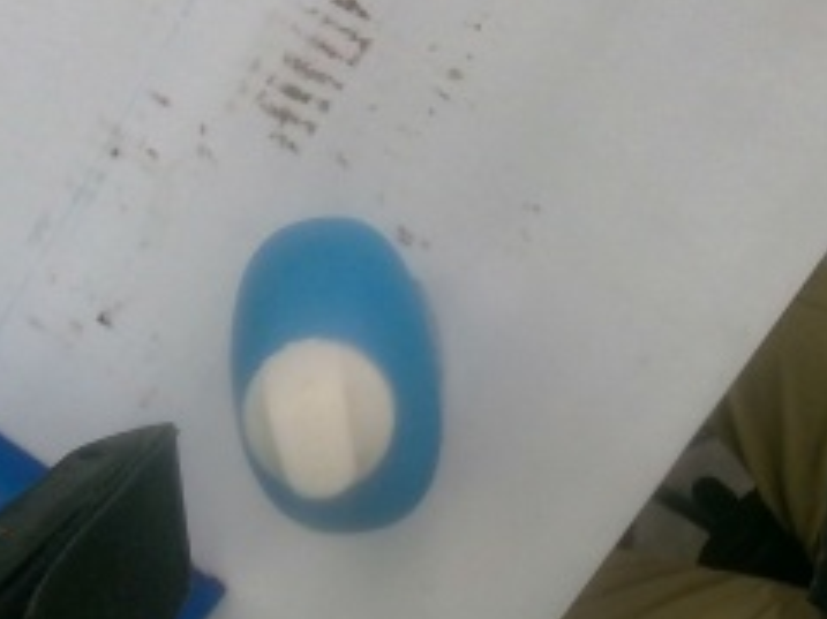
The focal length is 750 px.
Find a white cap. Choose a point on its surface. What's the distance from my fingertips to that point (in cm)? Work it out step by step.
Where the fingertips would meet: pixel (490, 458), depth ~ 11.4 cm
White cap: pixel (316, 399), depth ~ 15.6 cm
Forward = object depth - fingertip depth = 15.6 - 11.4 = 4.2 cm
Right of the fingertips ~ -3.2 cm
Down from the fingertips ~ -1.0 cm
Distance = sqrt(forward**2 + right**2 + down**2) = sqrt(4.2**2 + (-3.2)**2 + (-1.0)**2) = 5.4 cm
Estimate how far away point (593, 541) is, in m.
0.357
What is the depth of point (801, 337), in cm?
47.1
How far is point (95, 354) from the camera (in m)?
0.351
